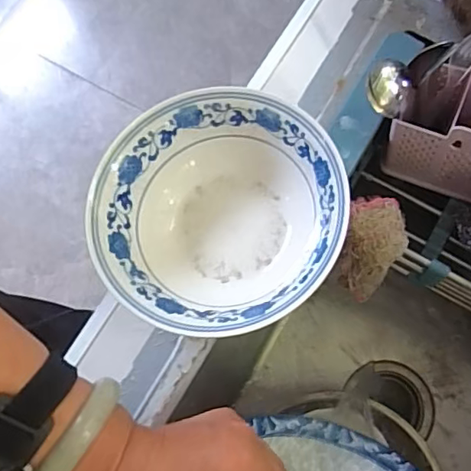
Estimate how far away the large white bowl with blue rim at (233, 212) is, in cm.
43.9
